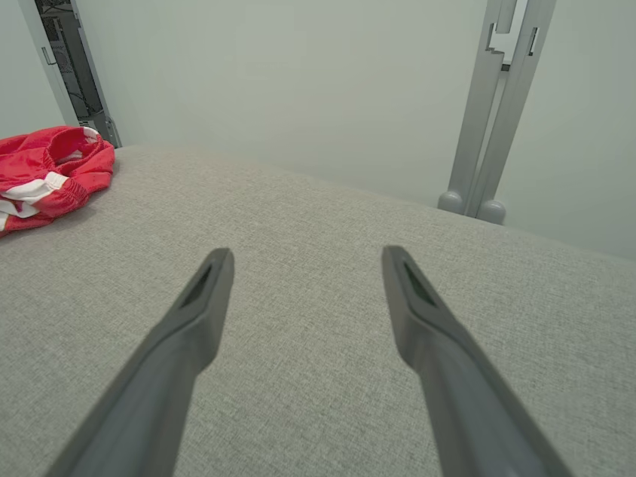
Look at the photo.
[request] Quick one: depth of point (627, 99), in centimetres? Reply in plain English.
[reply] Close to 48.2 centimeters.
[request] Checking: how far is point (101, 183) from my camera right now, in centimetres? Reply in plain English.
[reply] Somewhere near 39.9 centimeters.
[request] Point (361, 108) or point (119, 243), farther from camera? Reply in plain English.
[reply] Looks like point (361, 108).
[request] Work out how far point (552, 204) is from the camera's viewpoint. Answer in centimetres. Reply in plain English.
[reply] Around 59.3 centimeters.
